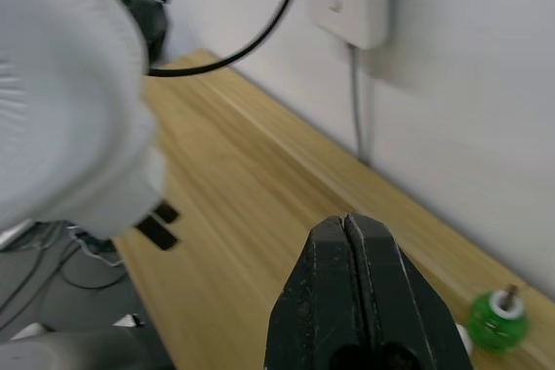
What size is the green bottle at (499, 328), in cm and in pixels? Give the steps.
Physical span ≈ 4.7 cm
Opposite edges: (487, 293), (507, 351)
Span in pixels = √((507 - 487)² + (351 - 293)²) = 61 px
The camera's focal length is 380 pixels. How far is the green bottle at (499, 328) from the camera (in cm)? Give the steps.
Depth = focal length · physical span / span in pixels = 380 · 4.7 / 61 = 29.3 cm
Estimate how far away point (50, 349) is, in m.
0.408
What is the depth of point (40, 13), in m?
0.061
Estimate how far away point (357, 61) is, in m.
0.416
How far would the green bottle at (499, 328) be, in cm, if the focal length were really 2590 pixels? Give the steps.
Depth = focal length · physical span / span in pixels = 2590 · 4.7 / 61 = 199.6 cm
